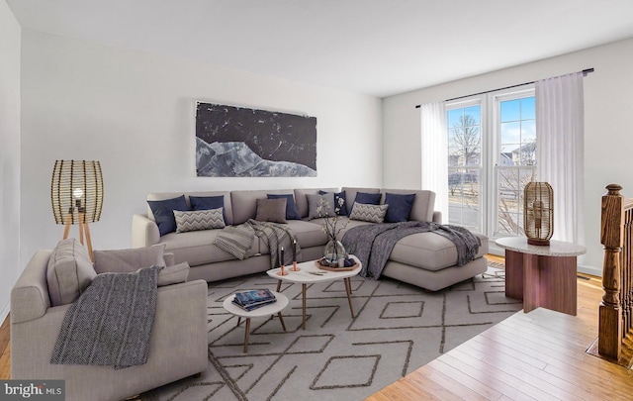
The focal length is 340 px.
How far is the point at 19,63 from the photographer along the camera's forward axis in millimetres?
3387

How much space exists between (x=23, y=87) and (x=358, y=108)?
4.72 metres

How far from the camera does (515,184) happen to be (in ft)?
16.0

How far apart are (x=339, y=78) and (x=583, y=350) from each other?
4.39 meters

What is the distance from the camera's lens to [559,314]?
2.76 m

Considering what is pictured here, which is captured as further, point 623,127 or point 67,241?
point 623,127

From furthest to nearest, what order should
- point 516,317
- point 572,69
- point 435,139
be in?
1. point 435,139
2. point 572,69
3. point 516,317

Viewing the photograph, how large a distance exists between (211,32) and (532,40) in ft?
11.4

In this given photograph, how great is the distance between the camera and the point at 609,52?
12.6 ft

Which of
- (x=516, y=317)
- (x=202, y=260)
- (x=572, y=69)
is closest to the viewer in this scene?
(x=516, y=317)

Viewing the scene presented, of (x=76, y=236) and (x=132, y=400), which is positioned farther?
(x=76, y=236)

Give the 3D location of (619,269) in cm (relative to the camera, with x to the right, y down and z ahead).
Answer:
(188, 43, 212)

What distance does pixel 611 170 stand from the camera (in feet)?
12.6

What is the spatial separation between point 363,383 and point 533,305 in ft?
6.08

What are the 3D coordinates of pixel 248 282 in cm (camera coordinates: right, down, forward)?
(-72, 88, 364)

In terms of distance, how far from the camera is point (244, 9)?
304cm

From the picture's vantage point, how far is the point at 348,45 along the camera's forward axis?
387 cm

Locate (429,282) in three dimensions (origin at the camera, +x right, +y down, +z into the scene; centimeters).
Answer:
(105, 76, 317)

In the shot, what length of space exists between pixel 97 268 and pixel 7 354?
0.90 m

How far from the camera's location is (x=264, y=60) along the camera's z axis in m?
4.40

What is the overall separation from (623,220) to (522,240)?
0.93 m

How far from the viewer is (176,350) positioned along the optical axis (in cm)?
177

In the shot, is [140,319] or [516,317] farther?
[516,317]
